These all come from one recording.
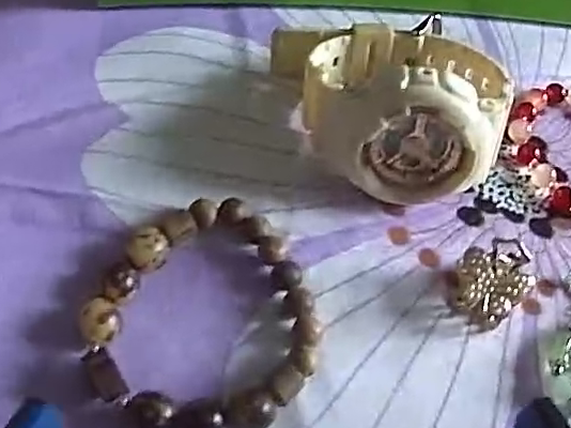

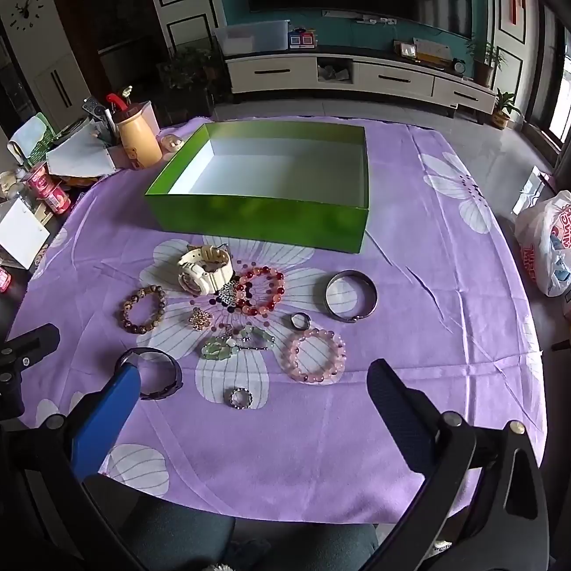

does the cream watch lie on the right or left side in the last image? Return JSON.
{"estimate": "left"}
